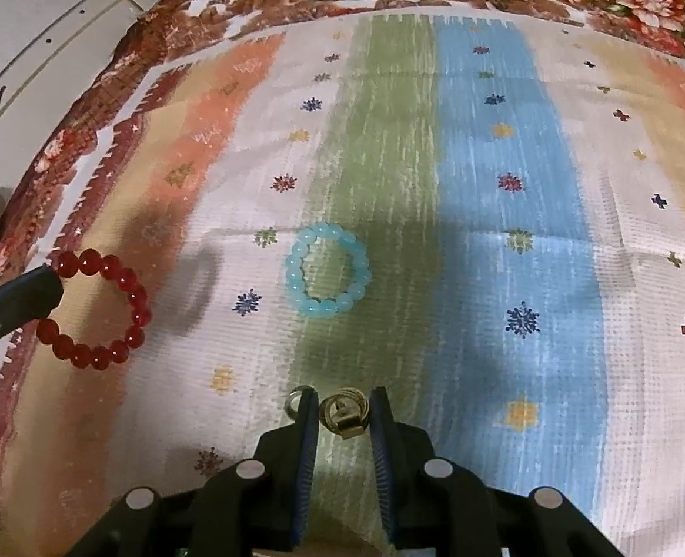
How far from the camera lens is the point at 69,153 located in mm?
495

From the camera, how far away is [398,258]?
0.815 ft

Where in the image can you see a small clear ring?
(292, 401)

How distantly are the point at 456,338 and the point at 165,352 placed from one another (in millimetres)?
213

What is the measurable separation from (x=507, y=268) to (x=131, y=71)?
2.664 feet

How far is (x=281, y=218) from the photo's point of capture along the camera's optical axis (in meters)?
0.291

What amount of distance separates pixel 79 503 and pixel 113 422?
3.42 inches

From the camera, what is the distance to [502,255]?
230 millimetres

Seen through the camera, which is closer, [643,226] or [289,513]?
[289,513]

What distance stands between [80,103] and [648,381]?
103.3cm

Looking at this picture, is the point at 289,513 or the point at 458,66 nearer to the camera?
the point at 289,513

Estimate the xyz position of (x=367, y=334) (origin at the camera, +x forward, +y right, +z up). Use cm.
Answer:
(22.7, 1.6, -3.5)

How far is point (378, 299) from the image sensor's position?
0.237m

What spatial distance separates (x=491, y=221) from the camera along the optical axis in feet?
0.802

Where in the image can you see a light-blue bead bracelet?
(327, 307)

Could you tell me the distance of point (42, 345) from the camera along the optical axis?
294 mm

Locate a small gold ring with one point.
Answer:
(343, 412)

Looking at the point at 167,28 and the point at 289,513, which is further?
the point at 167,28

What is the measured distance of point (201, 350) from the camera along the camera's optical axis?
0.247 metres

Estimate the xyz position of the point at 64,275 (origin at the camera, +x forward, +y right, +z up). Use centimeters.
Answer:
(13.8, -13.5, 0.5)
